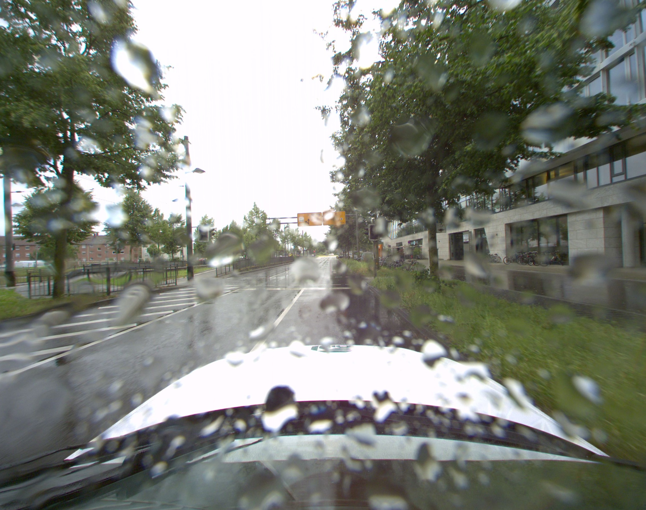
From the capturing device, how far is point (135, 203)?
37829mm

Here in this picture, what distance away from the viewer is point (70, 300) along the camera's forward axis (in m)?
7.72

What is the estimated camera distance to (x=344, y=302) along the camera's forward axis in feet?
105

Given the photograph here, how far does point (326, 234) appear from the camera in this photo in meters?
47.0

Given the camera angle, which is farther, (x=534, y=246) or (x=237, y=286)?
(x=534, y=246)

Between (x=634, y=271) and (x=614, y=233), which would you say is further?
(x=614, y=233)

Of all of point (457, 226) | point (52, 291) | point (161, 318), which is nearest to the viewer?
point (161, 318)

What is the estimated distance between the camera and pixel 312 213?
105 ft

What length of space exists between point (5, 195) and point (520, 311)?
25.7 m

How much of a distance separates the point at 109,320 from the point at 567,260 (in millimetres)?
25084

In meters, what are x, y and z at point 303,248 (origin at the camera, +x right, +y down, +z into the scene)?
(-7.22, -1.61, 72.36)

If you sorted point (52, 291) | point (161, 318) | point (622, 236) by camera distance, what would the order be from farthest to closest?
point (622, 236) > point (52, 291) > point (161, 318)

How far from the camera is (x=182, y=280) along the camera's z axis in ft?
50.2

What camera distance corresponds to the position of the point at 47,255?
78.7 metres

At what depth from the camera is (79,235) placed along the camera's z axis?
30.4 m

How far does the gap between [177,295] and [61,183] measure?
4989 millimetres

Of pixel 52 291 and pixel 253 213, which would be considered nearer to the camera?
pixel 52 291

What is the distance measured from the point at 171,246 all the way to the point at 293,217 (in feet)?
99.1

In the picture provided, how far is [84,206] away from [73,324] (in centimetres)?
3473

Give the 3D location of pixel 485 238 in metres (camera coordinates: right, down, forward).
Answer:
(17.67, -1.66, 27.05)

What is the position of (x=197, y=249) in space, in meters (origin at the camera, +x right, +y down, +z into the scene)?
(-30.84, -1.05, 57.16)

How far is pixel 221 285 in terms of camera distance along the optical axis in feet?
40.1

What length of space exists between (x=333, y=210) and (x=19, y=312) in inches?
1322
